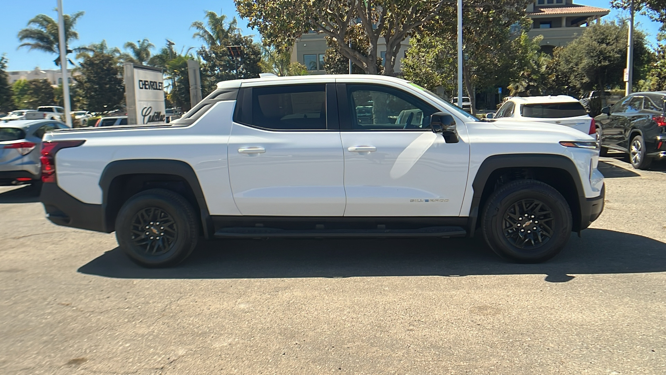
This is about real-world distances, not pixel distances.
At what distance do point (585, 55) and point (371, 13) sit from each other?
1903 cm

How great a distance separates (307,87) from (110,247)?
10.1ft

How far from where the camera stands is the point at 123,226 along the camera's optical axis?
16.9ft

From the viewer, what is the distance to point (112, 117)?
936 inches

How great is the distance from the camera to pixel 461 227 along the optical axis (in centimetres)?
512

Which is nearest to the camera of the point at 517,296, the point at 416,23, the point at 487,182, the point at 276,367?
the point at 276,367

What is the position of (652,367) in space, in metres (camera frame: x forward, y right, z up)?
(3.18, 1.91, -1.07)

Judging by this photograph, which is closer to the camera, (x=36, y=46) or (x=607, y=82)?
(x=607, y=82)

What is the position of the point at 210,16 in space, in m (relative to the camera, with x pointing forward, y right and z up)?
(45.66, -10.52, 14.71)

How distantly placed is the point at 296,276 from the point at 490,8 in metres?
17.0

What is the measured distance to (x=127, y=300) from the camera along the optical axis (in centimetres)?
450

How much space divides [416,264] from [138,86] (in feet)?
43.9

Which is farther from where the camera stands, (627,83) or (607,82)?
(607,82)

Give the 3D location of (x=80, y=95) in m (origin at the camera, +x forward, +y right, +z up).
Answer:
(42.12, -19.96, 7.30)

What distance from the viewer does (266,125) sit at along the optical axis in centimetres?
520

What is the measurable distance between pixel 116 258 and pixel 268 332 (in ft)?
9.06

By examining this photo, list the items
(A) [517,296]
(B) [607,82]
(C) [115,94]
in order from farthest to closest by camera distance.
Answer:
(C) [115,94], (B) [607,82], (A) [517,296]

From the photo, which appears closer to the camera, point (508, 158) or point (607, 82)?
point (508, 158)

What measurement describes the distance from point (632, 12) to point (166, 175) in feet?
63.8

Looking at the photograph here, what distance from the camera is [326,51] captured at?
150 ft

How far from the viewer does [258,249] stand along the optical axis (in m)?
6.01

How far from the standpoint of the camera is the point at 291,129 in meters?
5.16

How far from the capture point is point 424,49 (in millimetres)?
34094
